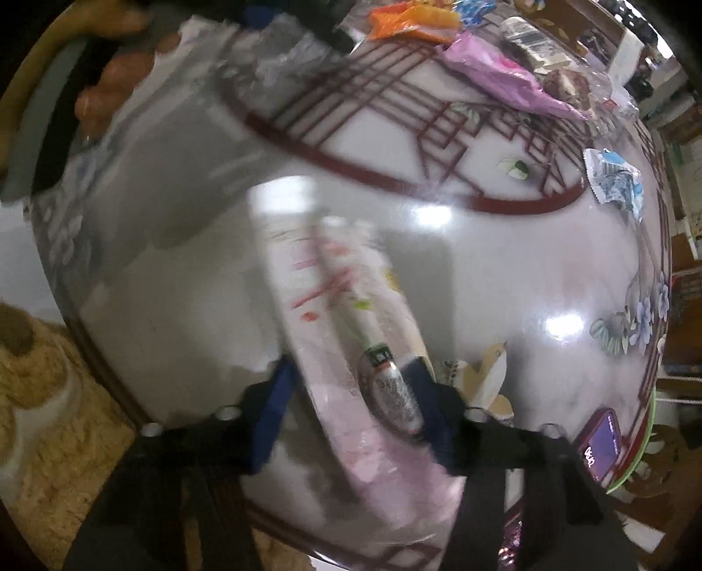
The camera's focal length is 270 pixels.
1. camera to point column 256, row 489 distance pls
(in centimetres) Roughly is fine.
12 centimetres.
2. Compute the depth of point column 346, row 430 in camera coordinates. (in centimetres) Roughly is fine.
9 centimetres.
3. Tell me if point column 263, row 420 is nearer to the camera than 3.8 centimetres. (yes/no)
No.
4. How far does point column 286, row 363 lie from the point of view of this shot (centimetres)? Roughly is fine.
11 centimetres.
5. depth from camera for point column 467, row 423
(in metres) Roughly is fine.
0.07 metres.
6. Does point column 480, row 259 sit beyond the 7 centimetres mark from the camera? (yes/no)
Yes.
